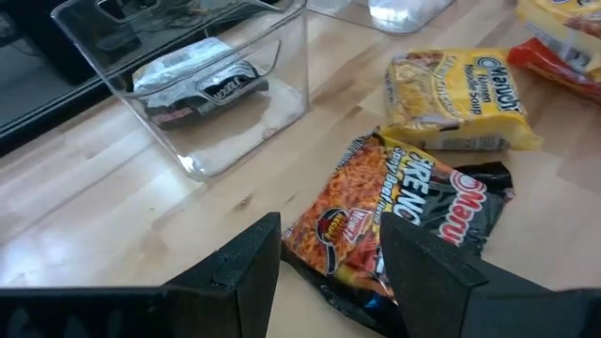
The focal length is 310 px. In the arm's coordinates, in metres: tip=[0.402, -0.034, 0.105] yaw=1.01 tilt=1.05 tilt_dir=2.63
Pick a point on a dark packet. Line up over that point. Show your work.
Dark packet: pixel (364, 199)
Spot straight below the gripper: (334, 304)
Offset right in the image ≈ 0.024 m
Offset up in the image ≈ 0.061 m
Image right, in the arm's axes = (cos(yaw), sin(yaw)) = (cos(1.01), sin(1.01)) = (0.532, 0.847)
Image up, in the arm's axes = (-sin(yaw), cos(yaw)) = (-0.847, 0.532)
Move = offset right × image right + offset up × image up = 0.024 × (0.532, 0.847) + 0.061 × (-0.847, 0.532) = (-0.039, 0.053) m
Goal = tip + move = (0.402, -0.034) + (-0.039, 0.053) = (0.363, 0.019) m
Distance to move = √((-0.039)² + 0.053²) = 0.066 m
Lined up before moving (within 0.02 m)? 0.066 ≥ 0.02, so no
